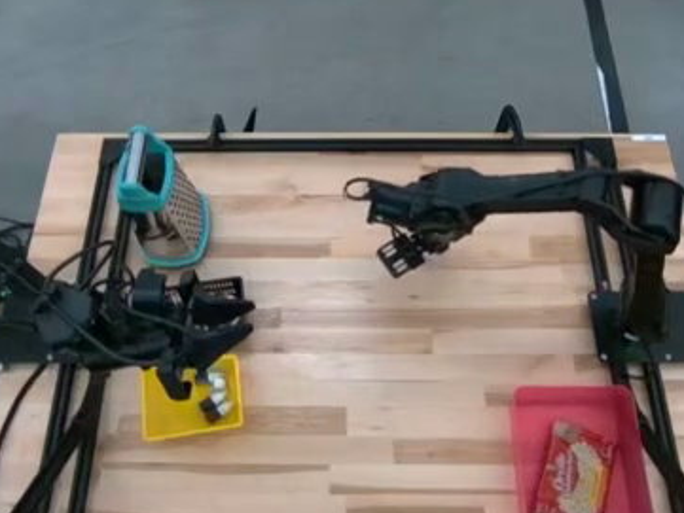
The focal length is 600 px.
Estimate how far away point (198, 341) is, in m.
0.68
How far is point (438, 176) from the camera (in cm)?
81.5
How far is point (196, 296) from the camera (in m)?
0.73
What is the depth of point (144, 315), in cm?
67.6
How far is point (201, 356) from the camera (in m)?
0.70
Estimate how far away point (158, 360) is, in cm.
64.4
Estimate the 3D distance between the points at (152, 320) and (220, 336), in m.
0.08
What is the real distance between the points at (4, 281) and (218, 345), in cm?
27.4
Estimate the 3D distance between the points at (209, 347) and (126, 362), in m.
0.10
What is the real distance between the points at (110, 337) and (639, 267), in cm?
67.5
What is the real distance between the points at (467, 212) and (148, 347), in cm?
42.5
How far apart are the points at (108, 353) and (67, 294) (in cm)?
8.9
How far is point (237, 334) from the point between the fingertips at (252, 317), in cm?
3.1
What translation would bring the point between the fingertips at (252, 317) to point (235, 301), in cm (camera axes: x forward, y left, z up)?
1.6, 2.3, 1.6
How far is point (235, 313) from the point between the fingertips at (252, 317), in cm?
3.4
